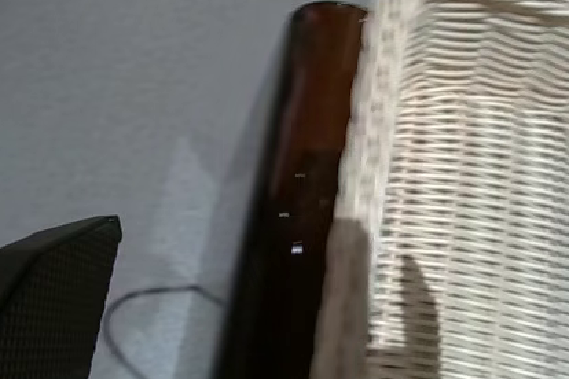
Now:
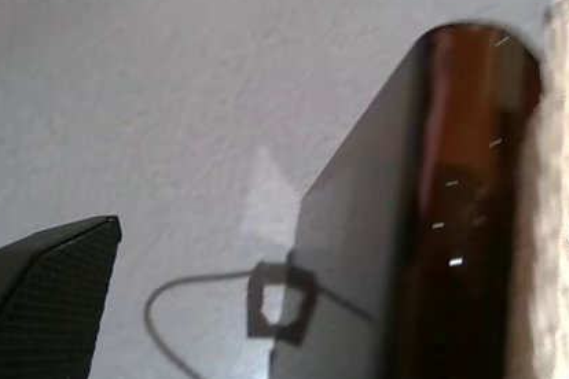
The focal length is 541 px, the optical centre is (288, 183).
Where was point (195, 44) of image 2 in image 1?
[120, 34]
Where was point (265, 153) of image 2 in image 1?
[185, 142]
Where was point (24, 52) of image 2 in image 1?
out of view
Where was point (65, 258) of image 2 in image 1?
on the gripper
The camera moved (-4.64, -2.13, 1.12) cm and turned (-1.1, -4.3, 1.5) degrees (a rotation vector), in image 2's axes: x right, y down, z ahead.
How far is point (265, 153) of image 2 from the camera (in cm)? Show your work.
Match in image 1: (185, 142)
Lens distortion: small
Corrected for the turn = (185, 142) rotated by (1.1, 4.3, -1.5) degrees = (225, 134)
Shift in x = 225 − 265 = -40 px
Pixels from centre = 225 − 288 = -63 px
Depth = (focal length × move right − pixels from centre × move ahead) ÷ shift = (541 × (-4.64) − (-63) × 1.12) ÷ (-40) = (-2510.24 − (-70.56)) ÷ (-40) = -2439.68 ÷ (-40) = 61.0 cm
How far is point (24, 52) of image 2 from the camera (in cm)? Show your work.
Match in image 1: out of view, so can't triangulate
Depth ≈ 64.4 cm
